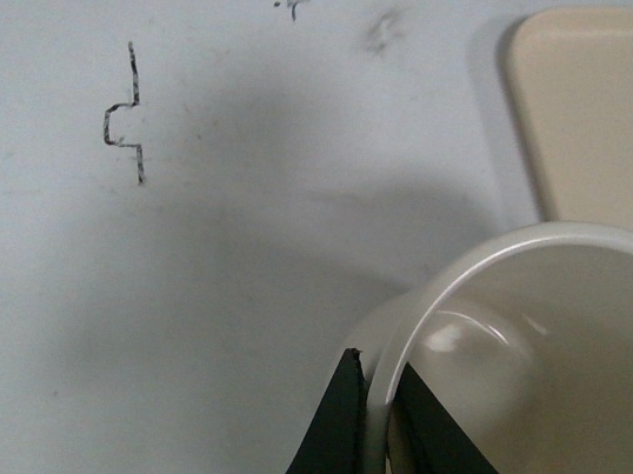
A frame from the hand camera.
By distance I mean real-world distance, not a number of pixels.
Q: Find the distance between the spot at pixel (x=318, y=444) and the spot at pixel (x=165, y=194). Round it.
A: About 6 inches.
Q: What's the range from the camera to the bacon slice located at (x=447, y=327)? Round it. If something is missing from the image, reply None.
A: None
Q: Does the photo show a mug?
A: Yes.
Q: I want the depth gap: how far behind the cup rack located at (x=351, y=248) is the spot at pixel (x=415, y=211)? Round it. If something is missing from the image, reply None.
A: None
